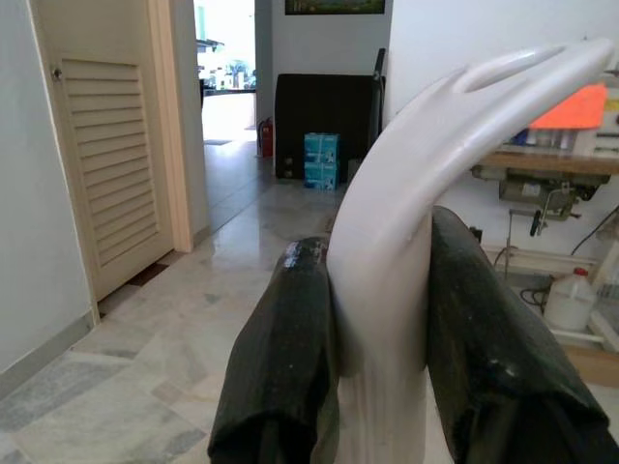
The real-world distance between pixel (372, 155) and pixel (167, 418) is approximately 1209 mm.
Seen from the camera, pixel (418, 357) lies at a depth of 80 mm.
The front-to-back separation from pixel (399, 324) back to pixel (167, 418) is 1001 mm.
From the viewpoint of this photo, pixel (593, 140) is 1243 mm away.
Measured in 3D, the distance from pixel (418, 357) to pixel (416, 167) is 40 mm.
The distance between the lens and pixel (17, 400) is 1116 mm.
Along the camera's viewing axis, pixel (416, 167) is 65 mm out.
